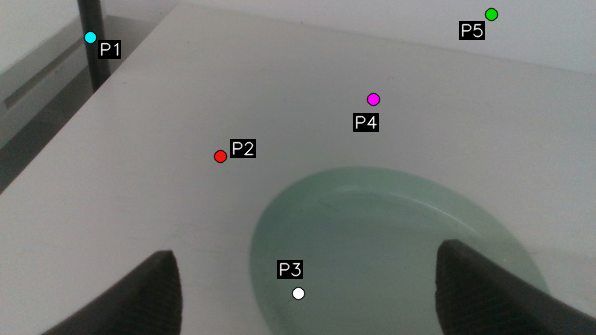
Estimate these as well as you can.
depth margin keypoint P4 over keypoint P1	91 mm.
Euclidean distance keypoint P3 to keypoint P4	266 mm.
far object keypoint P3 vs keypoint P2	Keypoint P2.
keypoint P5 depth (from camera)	560 mm.
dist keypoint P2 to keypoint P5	430 mm.
